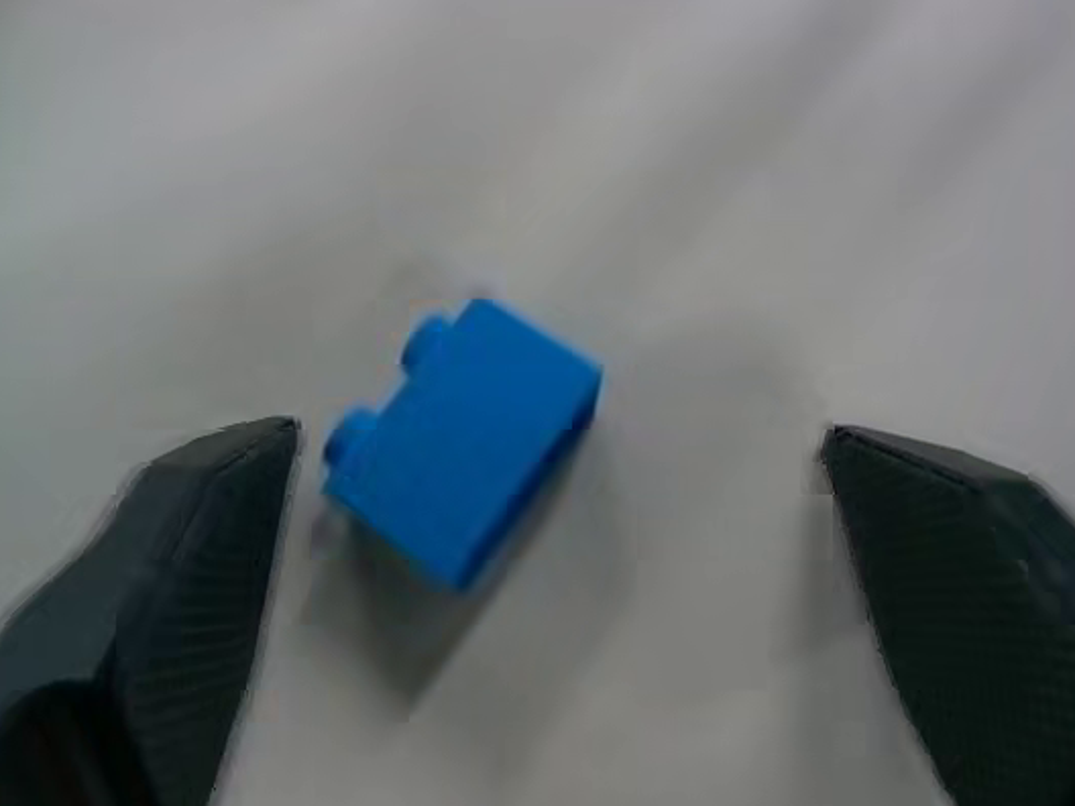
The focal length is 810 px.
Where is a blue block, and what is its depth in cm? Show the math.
Location: (440, 469)
Edge pixels: (381, 537), (533, 328)
Size in the image = √((533 - 381)² + (537 - 328)²) = 258 px
Physical size ≈ 3.1 cm
Distance from the camera = focal length · physical size / size in the image = 810 · 3.1 / 258 = 9.7 cm
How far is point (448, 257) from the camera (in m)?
0.122
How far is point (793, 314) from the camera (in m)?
0.113
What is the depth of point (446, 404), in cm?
9.6
